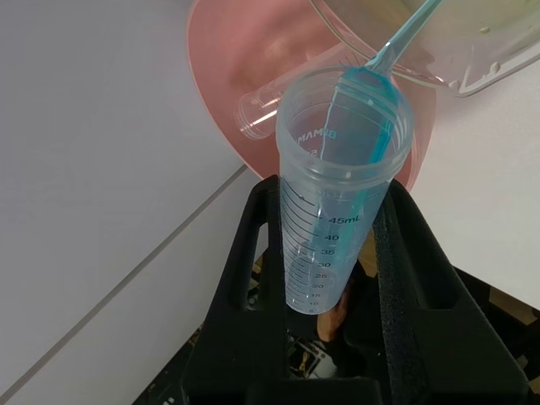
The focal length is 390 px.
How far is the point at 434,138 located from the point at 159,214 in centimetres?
24.4

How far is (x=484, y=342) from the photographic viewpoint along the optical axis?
0.222 ft

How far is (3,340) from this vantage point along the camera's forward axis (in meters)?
0.295

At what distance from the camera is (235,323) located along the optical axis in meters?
0.078

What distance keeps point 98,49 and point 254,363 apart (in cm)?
24.8

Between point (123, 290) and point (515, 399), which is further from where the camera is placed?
point (123, 290)

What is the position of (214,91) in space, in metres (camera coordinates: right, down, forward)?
(-0.036, -0.072, 0.258)

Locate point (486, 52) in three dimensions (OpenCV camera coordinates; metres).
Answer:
(0.058, -0.040, 0.101)

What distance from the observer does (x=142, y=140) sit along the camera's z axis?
1.034 ft

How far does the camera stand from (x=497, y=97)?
0.690 ft

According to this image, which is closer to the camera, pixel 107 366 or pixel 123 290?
pixel 123 290

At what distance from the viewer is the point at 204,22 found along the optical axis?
0.708 feet

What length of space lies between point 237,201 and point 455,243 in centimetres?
25.2

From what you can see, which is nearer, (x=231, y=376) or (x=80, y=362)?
(x=231, y=376)

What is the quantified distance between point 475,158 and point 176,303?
1.233ft

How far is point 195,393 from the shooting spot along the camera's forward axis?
67 millimetres

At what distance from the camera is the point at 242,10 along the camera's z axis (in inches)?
8.72
